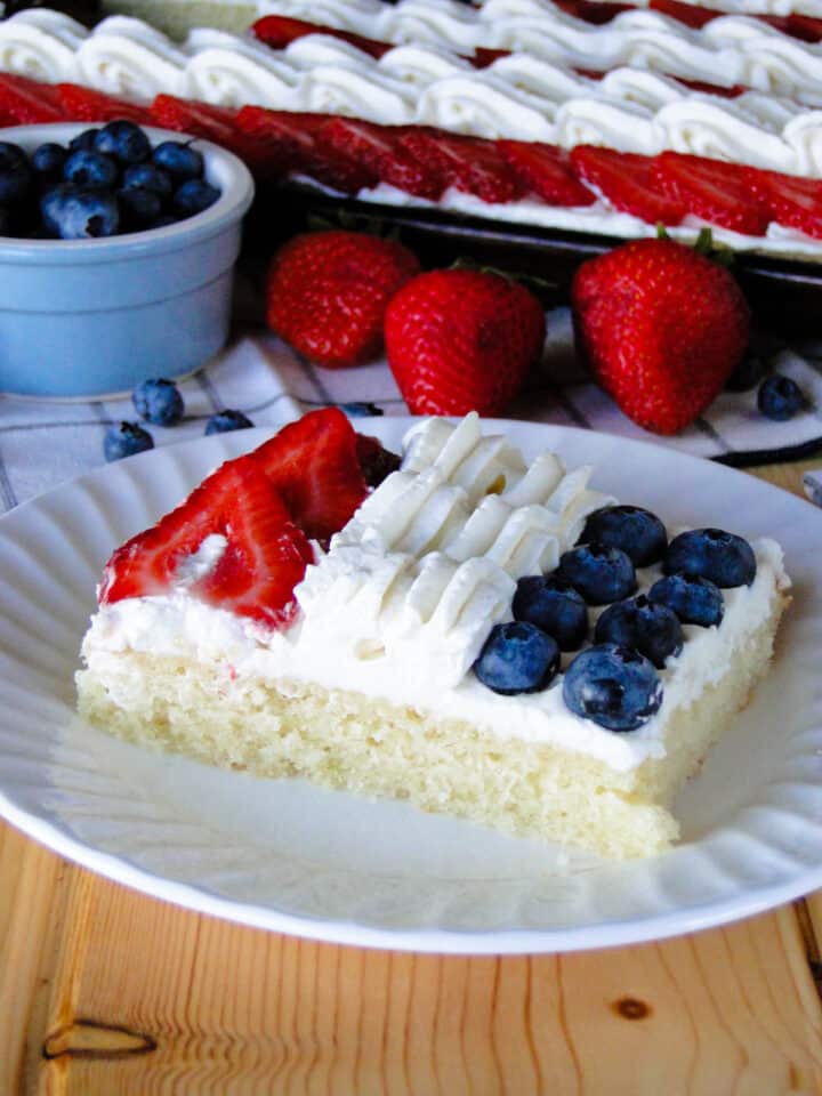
Depth-wise, of the whole strawberry at column 660, row 330 and the slice of cake at column 436, row 634, the nearer is the slice of cake.
The length of the slice of cake at column 436, row 634 is about 98 mm.
End to end, the strawberry slice on cake at column 250, row 524 spans about 45 mm.
Side to side, the width of the strawberry slice on cake at column 250, row 524 is about 24 mm.
Measured across, the whole strawberry at column 660, row 330 comes to 36 mm.
The physical width of the slice of cake at column 436, row 634 comes out to 56 mm.
